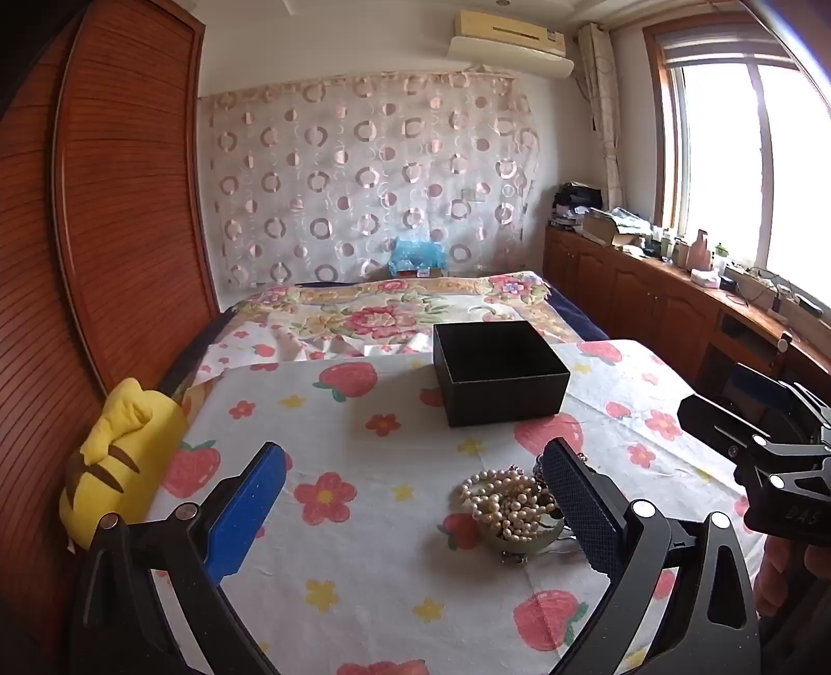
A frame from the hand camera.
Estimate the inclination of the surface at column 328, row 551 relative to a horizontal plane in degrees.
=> 0
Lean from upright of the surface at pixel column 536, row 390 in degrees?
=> 0
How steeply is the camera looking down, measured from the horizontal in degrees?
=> 28
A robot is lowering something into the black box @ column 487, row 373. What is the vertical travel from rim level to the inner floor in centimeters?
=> 5
